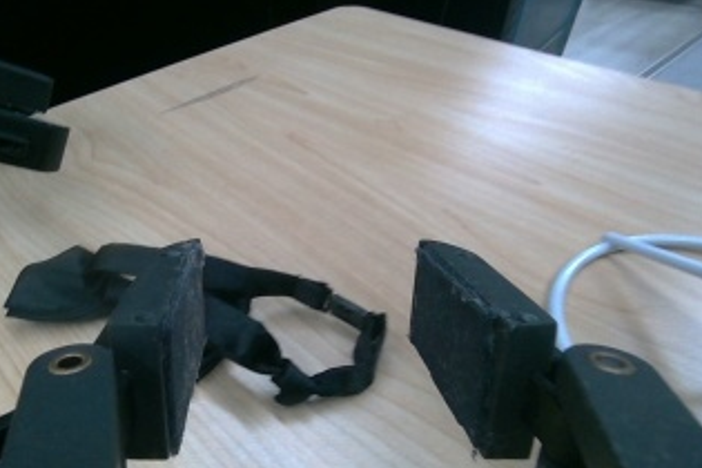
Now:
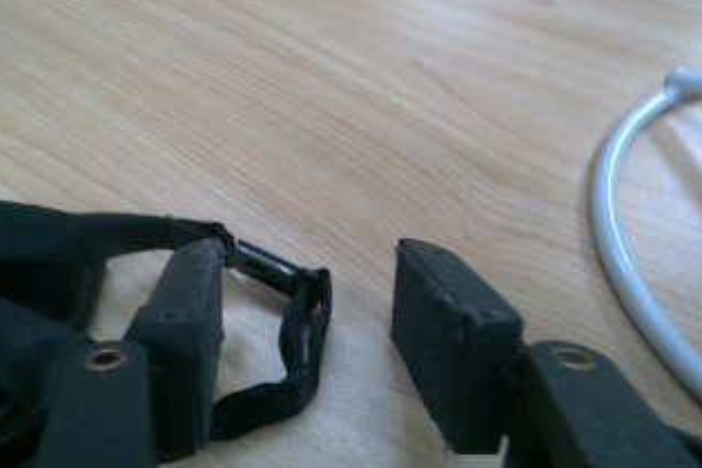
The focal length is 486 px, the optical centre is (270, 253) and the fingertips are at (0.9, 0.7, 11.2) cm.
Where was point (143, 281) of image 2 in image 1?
[272, 314]
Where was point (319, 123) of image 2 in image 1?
[382, 239]
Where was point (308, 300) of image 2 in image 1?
[372, 333]
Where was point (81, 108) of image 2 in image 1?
[231, 212]
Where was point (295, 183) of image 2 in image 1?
[365, 272]
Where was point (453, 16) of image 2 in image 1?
[473, 184]
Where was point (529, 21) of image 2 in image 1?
[523, 192]
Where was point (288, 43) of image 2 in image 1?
[364, 188]
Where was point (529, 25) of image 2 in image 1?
[522, 195]
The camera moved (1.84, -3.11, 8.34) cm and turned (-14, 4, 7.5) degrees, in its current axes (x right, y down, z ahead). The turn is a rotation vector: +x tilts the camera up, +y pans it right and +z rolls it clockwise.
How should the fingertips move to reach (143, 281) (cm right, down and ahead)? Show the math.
Match in image 1: (272, 314)
Lens distortion: small
Corrected for the turn = (272, 314) rotated by (14, -4, -7.5) degrees = (238, 196)
Disparity in x = 238 − 143 = 95 px
Pixels from centre = 238 − 270 = -32 px
Depth = (focal length × move right − pixels from centre × move ahead) ÷ disparity = (486 × 1.84 − (-32) × 8.34) ÷ 95 = (894.24 − (-266.88)) ÷ 95 = 1161.12 ÷ 95 = 12.2 cm
Right of the camera = (x − centre x) × depth ÷ focal length = (143 − 270) × 12.2 ÷ 486 = -3.2 cm
Down from the camera = (y − centre y) × depth ÷ focal length = (281 − 253) × 12.2 ÷ 486 = 0.7 cm
Offset = (right, down, depth) − fingertips = (-3.2, 0.7, 12.2) − (0.9, 0.7, 11.2) = (-4.1, 0.0, 1.0) cm
Would closing now pinch that exact spot? maybe
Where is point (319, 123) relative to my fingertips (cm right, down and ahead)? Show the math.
Match in image 1: (382, 239)
Lens distortion: small
Corrected for the turn = (382, 239) rotated by (14, -4, -7.5) degrees = (340, 105)
Disparity in x = 340 − 319 = 21 px
Pixels from centre = 340 − 270 = 70 px
Depth = (focal length × move right − pixels from centre × move ahead) ÷ disparity = (486 × 1.84 − 70 × 8.34) ÷ 21 = (894.24 − 583.8) ÷ 21 = 310.44 ÷ 21 = 14.8 cm
Right of the camera = (x − centre x) × depth ÷ focal length = (319 − 270) × 14.8 ÷ 486 = 1.5 cm
Down from the camera = (y − centre y) × depth ÷ focal length = (123 − 253) × 14.8 ÷ 486 = -4.0 cm
Offset = (right, down, depth) − fingertips = (1.5, -4.0, 14.8) − (0.9, 0.7, 11.2) = (0.6, -4.7, 3.6) cm
Would closing now pinch that exact spot? no
